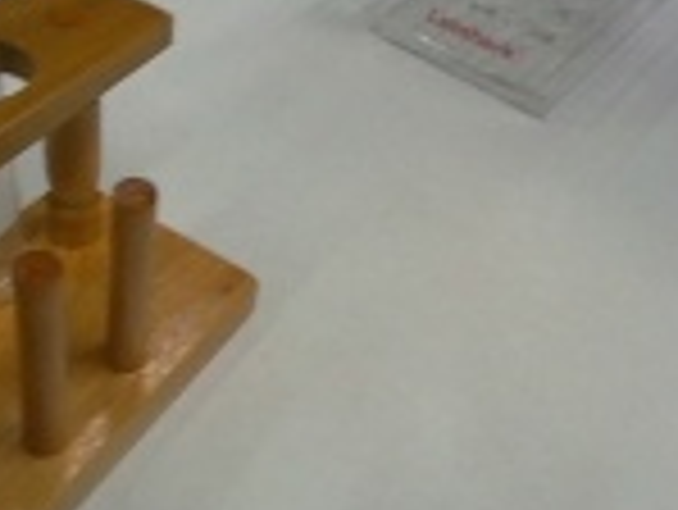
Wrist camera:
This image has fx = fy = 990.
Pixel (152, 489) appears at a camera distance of 9 in.
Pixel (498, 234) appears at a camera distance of 13 in.
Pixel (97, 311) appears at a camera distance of 10 in.
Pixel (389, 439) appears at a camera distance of 10 in.
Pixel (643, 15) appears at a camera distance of 17 in.
